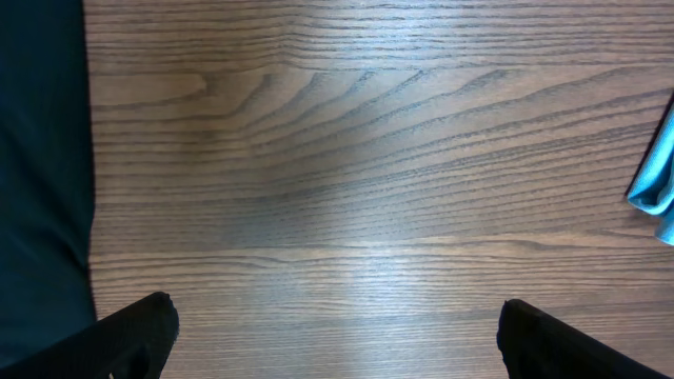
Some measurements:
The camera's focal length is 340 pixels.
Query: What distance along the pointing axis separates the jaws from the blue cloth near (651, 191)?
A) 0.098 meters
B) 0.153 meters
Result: B
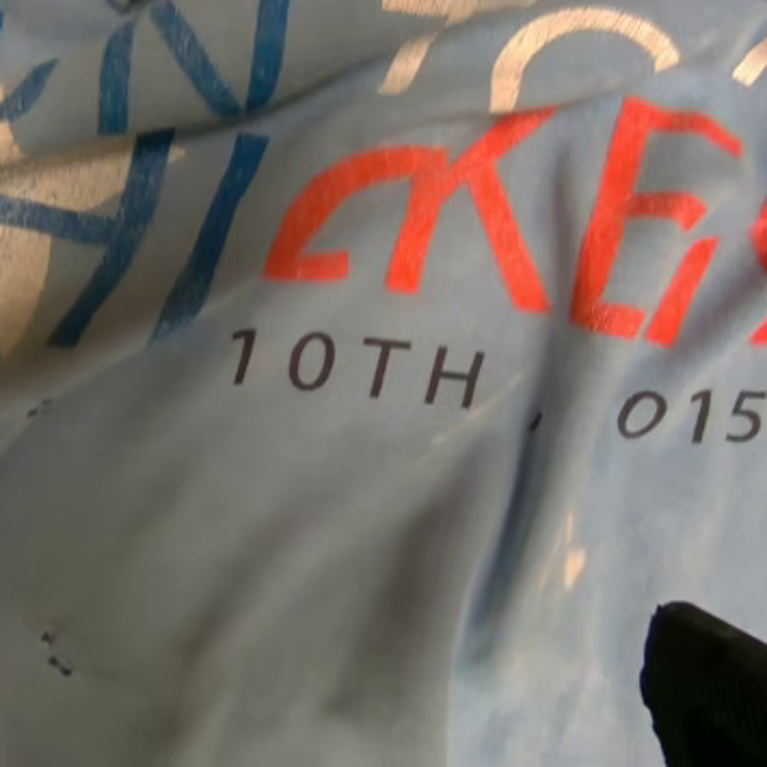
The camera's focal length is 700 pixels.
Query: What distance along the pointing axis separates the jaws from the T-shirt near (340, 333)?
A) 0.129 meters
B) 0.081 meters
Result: B
